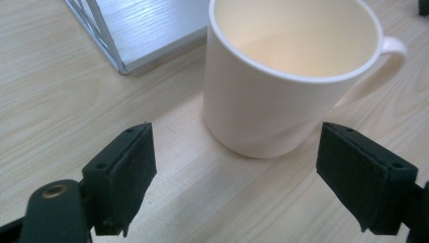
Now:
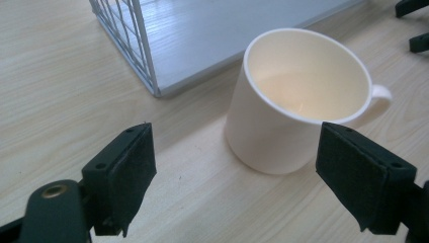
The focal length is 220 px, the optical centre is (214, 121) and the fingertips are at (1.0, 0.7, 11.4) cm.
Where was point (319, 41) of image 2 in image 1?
out of view
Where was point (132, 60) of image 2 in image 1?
[93, 33]
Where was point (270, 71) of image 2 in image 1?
[252, 33]
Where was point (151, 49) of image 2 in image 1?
[116, 19]
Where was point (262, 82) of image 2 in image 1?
[244, 48]
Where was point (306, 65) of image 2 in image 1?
[297, 21]
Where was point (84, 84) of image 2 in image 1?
[37, 62]
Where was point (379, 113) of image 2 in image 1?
[388, 78]
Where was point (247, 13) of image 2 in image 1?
out of view
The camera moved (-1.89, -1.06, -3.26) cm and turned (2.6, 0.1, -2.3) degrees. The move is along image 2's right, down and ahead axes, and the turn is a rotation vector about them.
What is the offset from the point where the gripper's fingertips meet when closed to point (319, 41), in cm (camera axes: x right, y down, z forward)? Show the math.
In image 1: out of view, so can't triangulate
Depth by eye ≈ 15.9 cm
Right of the camera = (x - centre x) * depth / focal length = (319 - 214) * 15.9 / 220 = 7.6 cm
Down from the camera = (y - centre y) * depth / focal length = (41 - 121) * 15.9 / 220 = -5.8 cm
Offset = (right, down, depth) - fingertips = (7.6, -5.8, 15.9) - (1.0, 0.7, 11.4) = (6.6, -6.5, 4.5) cm
Between the fingers? no
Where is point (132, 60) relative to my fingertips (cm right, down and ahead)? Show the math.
In image 1: (93, 33)
Lens distortion: small
Without the rotation = (93, 33) rotated by (-2.6, -0.1, 2.3) degrees = (98, 40)
Disparity in x = 98 - 132 = -34 px
Pixels from centre = 98 - 214 = -116 px
Depth = (focal length * move right - pixels from centre * move ahead) / disparity = (220 * (-1.89) - (-116) * (-3.26)) / (-34) = (-415.8 - 378.16) / (-34) = -793.96 / (-34) = 23.4 cm
Right of the camera = (x - centre x) * depth / focal length = (132 - 214) * 23.4 / 220 = -8.7 cm
Down from the camera = (y - centre y) * depth / focal length = (60 - 121) * 23.4 / 220 = -6.5 cm
Offset = (right, down, depth) - fingertips = (-8.7, -6.5, 23.4) - (1.0, 0.7, 11.4) = (-9.7, -7.2, 12.0) cm
Between the fingers? no
